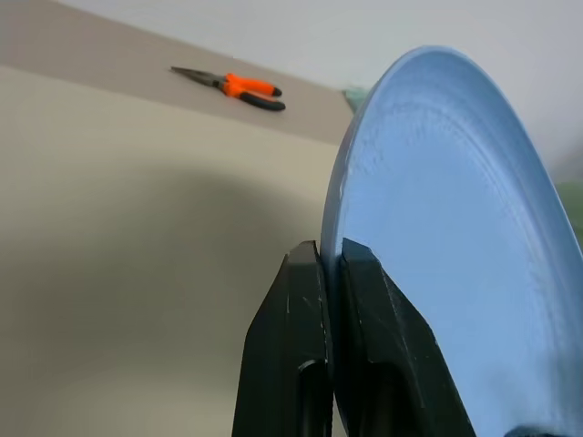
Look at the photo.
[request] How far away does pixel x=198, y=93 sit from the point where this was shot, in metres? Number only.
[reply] 0.472
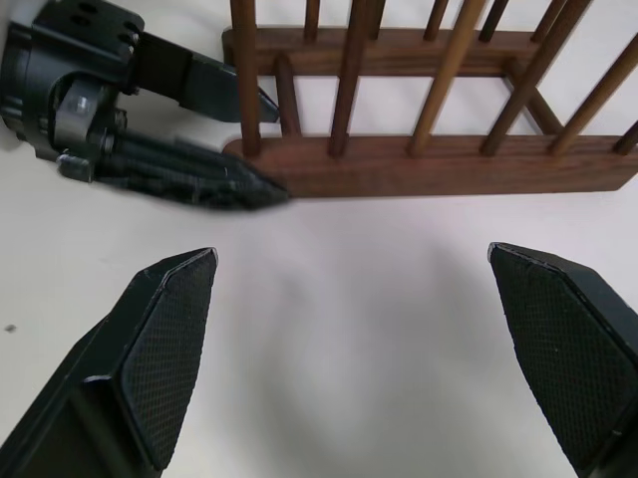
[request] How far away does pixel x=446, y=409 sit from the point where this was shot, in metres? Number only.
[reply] 0.131
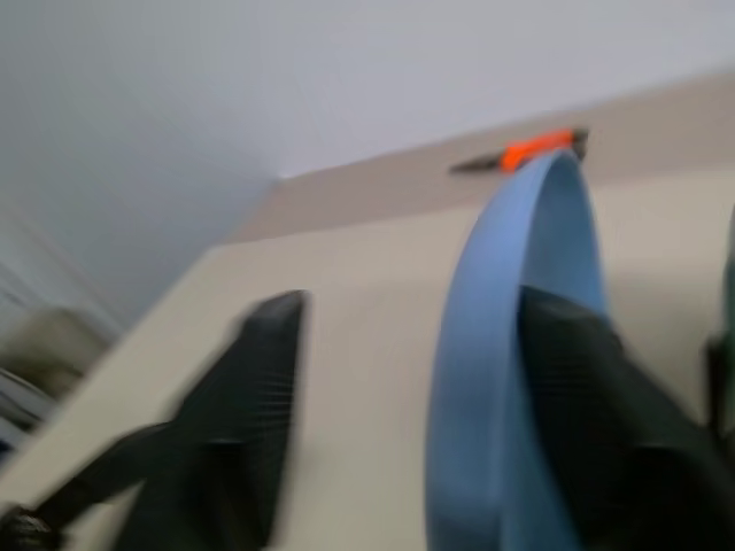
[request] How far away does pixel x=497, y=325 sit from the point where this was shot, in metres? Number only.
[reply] 0.084
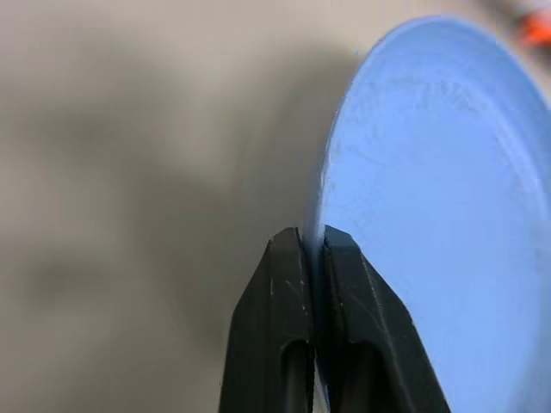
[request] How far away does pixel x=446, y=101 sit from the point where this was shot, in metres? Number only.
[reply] 0.162
